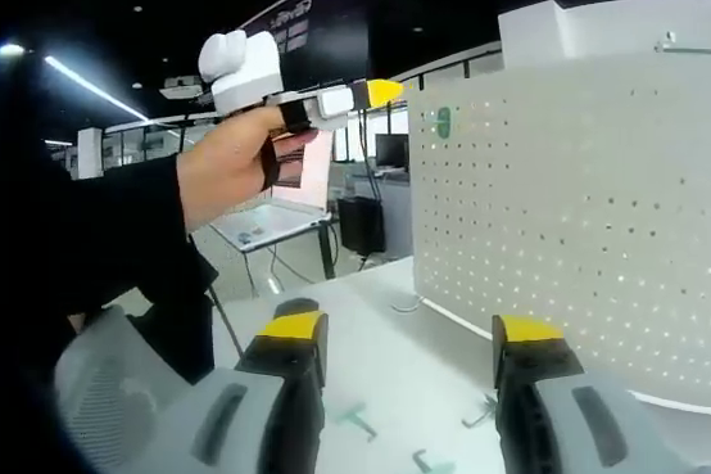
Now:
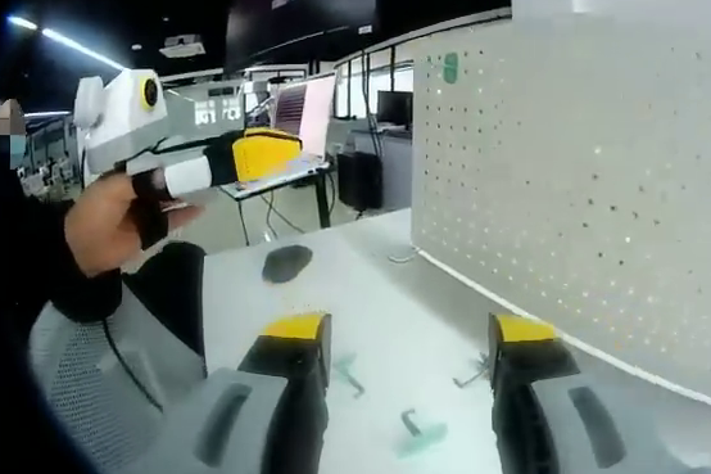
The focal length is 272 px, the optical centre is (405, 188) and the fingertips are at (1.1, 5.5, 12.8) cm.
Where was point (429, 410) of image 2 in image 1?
[439, 450]
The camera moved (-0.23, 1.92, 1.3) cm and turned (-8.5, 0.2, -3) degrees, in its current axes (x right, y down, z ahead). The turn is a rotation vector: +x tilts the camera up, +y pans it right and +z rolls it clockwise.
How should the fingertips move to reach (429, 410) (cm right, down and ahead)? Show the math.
Match in image 1: (439, 450)
Lens distortion: too large to triangulate
Estimated depth ≈ 19.1 cm
Right of the camera ≈ 2.3 cm
Down from the camera ≈ 20.9 cm
Offset = (right, down, depth) - fingertips = (2.3, 20.9, 19.1) - (1.1, 5.5, 12.8) = (1.2, 15.4, 6.3) cm
Would the fingertips close on that exact spot? no
